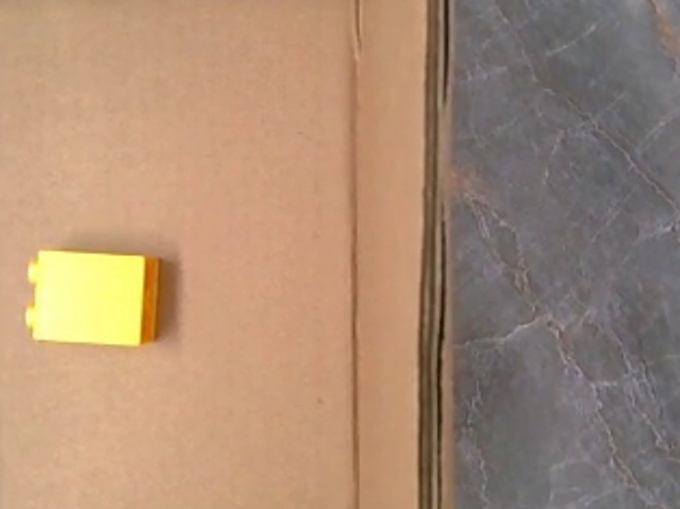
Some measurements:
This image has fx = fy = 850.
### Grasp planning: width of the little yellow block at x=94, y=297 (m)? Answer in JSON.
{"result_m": 0.042}

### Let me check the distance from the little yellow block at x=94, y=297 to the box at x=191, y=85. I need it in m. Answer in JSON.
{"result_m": 0.084}

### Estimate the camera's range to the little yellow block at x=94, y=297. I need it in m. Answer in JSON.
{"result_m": 0.295}

